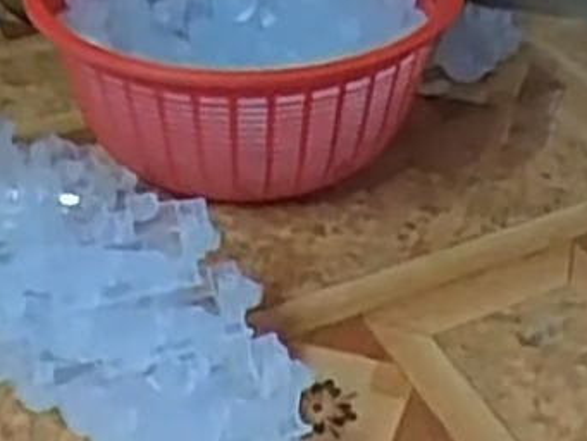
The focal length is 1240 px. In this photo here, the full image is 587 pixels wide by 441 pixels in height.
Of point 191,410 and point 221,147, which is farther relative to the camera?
point 221,147

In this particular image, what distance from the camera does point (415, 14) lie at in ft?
1.933

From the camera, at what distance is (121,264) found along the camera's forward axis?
1.401ft

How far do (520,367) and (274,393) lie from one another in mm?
112

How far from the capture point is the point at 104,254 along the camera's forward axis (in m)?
0.433

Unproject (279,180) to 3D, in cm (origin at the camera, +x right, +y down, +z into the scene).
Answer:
(-0.6, -1.8, 53.8)

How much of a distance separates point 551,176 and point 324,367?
0.180 m

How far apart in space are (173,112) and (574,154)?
20.4 cm

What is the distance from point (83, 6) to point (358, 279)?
189 millimetres

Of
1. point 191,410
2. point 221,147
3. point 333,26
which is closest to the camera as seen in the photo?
point 191,410

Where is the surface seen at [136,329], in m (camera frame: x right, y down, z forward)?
(-0.053, 0.037, 0.415)

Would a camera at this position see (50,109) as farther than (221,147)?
Yes

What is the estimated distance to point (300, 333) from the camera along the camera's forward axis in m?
0.472

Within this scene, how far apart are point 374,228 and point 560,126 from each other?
0.139 m

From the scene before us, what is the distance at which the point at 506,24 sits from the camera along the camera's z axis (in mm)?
711

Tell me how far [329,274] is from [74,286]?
121 millimetres

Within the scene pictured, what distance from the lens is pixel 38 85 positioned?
2.105ft

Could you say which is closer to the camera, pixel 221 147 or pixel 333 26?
pixel 221 147

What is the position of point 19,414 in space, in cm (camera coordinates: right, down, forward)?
(-9.5, 6.7, 42.6)

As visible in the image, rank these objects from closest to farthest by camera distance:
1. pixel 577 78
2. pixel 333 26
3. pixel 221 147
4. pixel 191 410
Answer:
pixel 191 410 → pixel 221 147 → pixel 333 26 → pixel 577 78

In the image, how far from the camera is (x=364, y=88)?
510 mm

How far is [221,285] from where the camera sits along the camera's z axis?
437 millimetres

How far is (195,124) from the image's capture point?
0.505 metres
